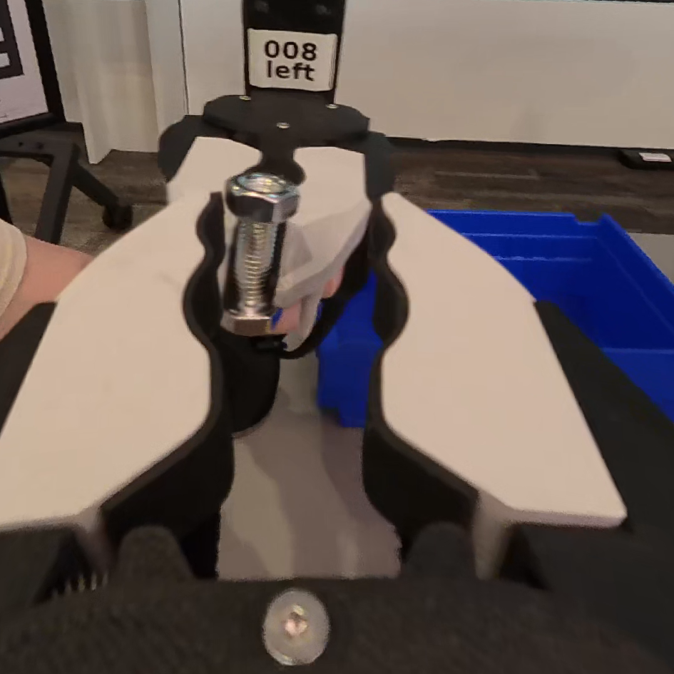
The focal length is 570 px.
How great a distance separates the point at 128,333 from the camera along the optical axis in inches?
3.44

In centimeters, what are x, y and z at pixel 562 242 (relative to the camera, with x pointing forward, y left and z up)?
(60.6, -23.3, 10.8)

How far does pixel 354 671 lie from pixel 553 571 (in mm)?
24

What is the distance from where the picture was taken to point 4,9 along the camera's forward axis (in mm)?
745

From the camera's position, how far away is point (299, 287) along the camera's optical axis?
0.508 ft

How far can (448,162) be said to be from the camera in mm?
2740

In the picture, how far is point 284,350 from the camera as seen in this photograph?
28.6cm

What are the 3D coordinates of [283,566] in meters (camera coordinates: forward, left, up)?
(0.410, 0.037, -0.140)

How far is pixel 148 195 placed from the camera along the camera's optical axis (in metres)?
2.355

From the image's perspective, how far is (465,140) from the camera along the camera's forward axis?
2.881 m

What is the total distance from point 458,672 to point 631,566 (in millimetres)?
23

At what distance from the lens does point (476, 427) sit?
7.8 centimetres
